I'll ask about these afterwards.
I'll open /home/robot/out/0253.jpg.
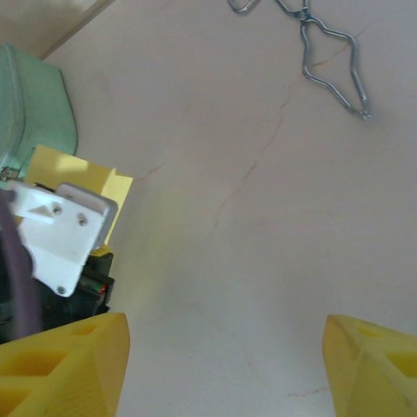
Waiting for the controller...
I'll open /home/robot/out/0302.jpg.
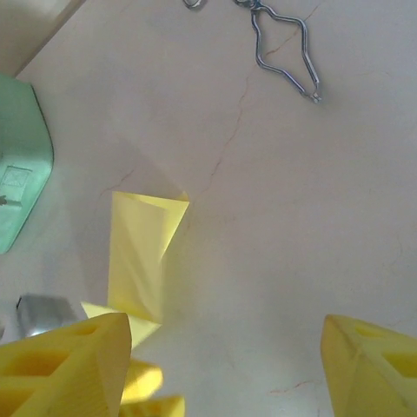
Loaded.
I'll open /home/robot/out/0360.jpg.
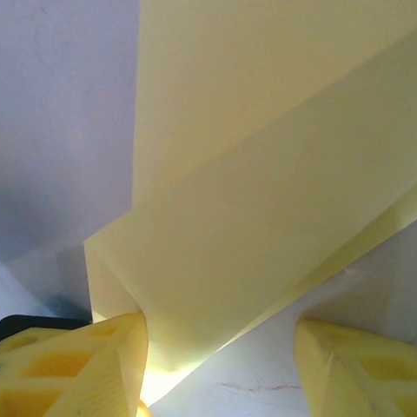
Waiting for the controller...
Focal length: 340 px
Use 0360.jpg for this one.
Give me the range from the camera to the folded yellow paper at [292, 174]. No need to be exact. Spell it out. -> seventy-three millimetres
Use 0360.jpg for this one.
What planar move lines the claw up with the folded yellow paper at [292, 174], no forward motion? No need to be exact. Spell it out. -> fourteen millimetres to the right and forty-six millimetres up
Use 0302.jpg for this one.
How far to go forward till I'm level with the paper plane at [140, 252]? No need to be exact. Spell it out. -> two hundred fourteen millimetres
